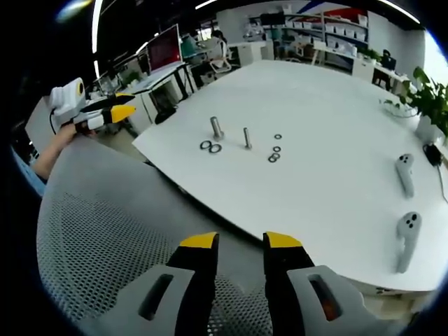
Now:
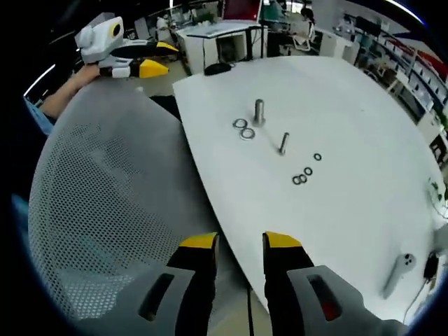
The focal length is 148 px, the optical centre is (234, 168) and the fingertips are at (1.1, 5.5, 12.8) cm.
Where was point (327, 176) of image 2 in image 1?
[294, 146]
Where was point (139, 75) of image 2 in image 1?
[112, 119]
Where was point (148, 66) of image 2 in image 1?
[117, 110]
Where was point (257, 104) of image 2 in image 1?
[212, 121]
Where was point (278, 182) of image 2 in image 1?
[256, 169]
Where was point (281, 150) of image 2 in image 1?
[247, 146]
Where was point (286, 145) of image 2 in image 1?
[249, 138]
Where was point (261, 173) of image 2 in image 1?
[241, 169]
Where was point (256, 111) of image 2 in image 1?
[214, 128]
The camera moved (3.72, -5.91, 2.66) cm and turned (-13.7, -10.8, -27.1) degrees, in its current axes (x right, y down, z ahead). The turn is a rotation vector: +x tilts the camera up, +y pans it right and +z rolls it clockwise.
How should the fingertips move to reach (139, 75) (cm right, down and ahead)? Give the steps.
Match in image 1: (112, 119)
Lens distortion: large, but it has little effect on this depth
Without the rotation = (112, 119) rotated by (13.7, 10.8, 27.1) degrees = (181, 37)
Parallax in x = 181 - 139 = 42 px
Pixels from centre = 181 - 234 = -53 px
Depth = (focal length * move right - pixels from centre * move ahead) / parallax = (148 * 3.72 - (-53) * 2.66) / 42 = (550.56 - (-140.98)) / 42 = 691.54 / 42 = 16.5 cm
Right of the camera ~ -15.1 cm
Down from the camera ~ -14.8 cm
Offset = (right, down, depth) - fingertips = (-15.1, -14.8, 16.5) - (1.1, 5.5, 12.8) = (-16.2, -20.3, 3.7) cm
Between the fingers? no
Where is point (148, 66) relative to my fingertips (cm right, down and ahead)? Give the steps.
Match in image 1: (117, 110)
Lens distortion: large, but it has little effect on this depth
Without the rotation = (117, 110) rotated by (13.7, 10.8, 27.1) degrees = (189, 28)
Parallax in x = 189 - 148 = 41 px
Pixels from centre = 189 - 234 = -45 px
Depth = (focal length * move right - pixels from centre * move ahead) / parallax = (148 * 3.72 - (-45) * 2.66) / 41 = (550.56 - (-119.7)) / 41 = 670.26 / 41 = 16.3 cm
Right of the camera ~ -13.6 cm
Down from the camera ~ -16.0 cm
Offset = (right, down, depth) - fingertips = (-13.6, -16.0, 16.3) - (1.1, 5.5, 12.8) = (-14.7, -21.5, 3.5) cm
Between the fingers? no
